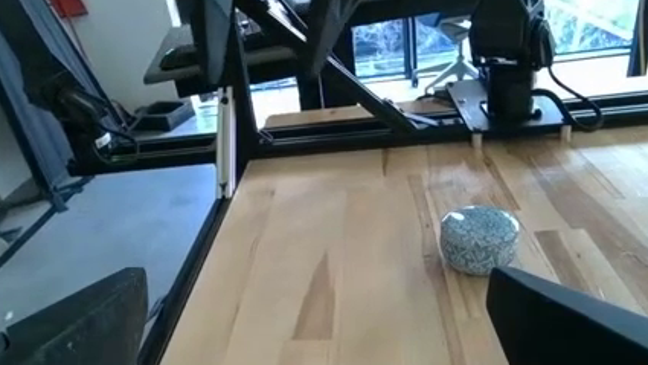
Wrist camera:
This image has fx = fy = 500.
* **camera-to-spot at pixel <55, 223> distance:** 108.5 in.
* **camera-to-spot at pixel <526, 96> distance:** 25.8 in.
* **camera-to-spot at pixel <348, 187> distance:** 23.5 in.
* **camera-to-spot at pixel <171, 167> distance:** 28.8 in.
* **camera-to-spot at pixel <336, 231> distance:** 20.2 in.
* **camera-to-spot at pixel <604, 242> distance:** 17.7 in.
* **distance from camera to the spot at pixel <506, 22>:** 23.7 in.
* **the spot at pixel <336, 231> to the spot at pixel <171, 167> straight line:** 13.2 in.
